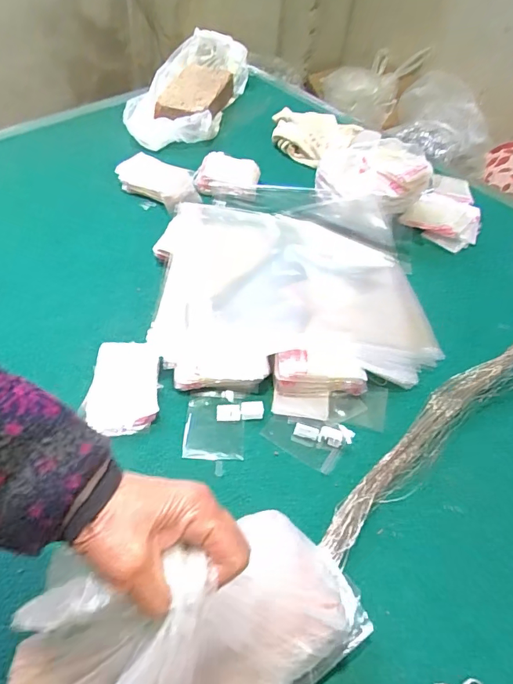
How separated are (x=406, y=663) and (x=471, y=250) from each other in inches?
24.62

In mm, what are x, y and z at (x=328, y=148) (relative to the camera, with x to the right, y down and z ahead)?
(142, -381, 881)

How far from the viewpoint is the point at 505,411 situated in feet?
1.85

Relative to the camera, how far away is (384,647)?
40.6cm

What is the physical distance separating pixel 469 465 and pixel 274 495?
0.748 feet

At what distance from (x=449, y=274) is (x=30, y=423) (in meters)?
0.68

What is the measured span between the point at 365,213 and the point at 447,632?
0.58 meters

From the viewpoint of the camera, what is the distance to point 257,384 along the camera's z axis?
1.857 ft

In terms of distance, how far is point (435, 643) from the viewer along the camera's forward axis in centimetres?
40.9

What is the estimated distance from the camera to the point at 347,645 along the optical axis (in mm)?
384

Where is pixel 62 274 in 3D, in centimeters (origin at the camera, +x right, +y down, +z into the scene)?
(-30.5, -10.7, 70.6)

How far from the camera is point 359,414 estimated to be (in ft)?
1.82

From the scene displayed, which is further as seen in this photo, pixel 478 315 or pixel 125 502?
pixel 478 315

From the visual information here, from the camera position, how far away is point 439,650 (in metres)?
0.41

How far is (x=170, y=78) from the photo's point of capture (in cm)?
103.4

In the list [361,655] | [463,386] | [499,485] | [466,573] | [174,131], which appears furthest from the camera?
[174,131]

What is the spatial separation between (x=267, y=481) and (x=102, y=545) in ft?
0.92

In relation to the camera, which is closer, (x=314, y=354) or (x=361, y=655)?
(x=361, y=655)

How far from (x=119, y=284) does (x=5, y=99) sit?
1.23 meters

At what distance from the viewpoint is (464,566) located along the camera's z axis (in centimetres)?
45.3

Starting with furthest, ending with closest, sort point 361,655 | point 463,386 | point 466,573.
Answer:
point 463,386 > point 466,573 > point 361,655

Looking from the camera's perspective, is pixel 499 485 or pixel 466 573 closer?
pixel 466 573

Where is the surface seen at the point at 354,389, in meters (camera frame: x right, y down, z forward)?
(0.123, 0.060, 0.565)
